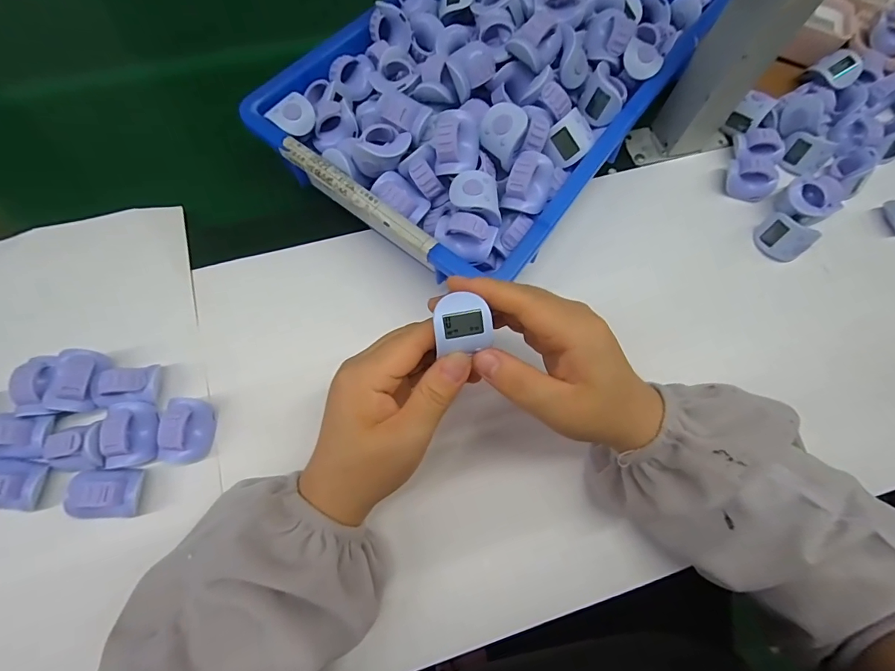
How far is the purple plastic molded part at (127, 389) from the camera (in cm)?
29.3
